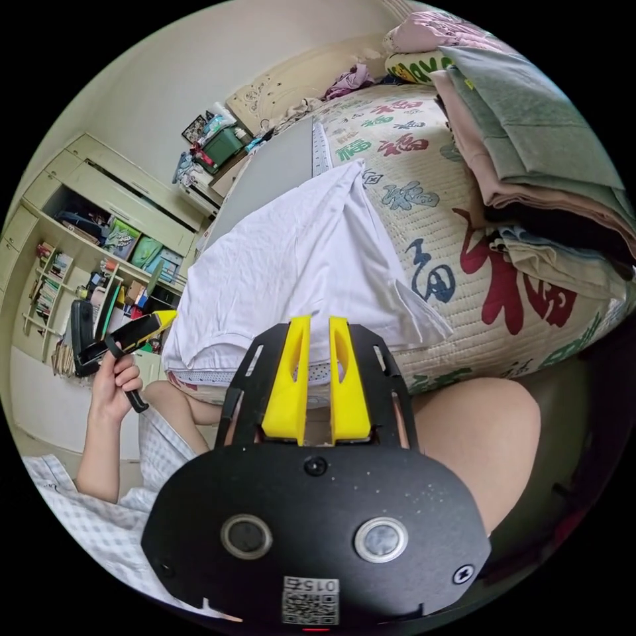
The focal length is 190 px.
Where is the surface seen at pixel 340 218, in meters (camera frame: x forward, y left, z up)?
(0.318, -0.039, 0.196)

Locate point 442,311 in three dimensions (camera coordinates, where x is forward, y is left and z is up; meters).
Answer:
(0.210, -0.159, 0.017)

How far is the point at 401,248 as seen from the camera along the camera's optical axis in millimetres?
261

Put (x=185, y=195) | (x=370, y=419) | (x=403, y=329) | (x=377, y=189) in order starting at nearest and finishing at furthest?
(x=370, y=419)
(x=403, y=329)
(x=377, y=189)
(x=185, y=195)

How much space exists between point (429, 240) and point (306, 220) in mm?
241

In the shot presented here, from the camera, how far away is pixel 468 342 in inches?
7.84

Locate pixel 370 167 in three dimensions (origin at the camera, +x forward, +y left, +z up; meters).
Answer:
(0.359, -0.127, 0.387)

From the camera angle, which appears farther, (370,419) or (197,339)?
(197,339)

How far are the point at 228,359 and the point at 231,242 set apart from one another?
0.342m

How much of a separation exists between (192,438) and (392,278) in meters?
0.692

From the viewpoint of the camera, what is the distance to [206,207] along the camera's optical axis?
2.020 meters

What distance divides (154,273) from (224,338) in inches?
86.37

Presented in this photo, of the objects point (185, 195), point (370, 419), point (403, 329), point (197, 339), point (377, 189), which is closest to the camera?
point (370, 419)

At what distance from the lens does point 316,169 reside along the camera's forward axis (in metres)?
0.467

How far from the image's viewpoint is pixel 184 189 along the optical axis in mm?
1679

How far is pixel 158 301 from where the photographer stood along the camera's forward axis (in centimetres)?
192.4

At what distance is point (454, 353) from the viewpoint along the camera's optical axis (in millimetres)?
211

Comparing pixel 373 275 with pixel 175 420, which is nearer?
pixel 373 275

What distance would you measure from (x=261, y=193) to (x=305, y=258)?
0.524m

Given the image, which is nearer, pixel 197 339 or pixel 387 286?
pixel 387 286

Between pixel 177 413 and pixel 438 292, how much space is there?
76.1cm

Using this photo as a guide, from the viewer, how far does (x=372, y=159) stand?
36.9 centimetres

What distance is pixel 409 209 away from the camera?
271 mm
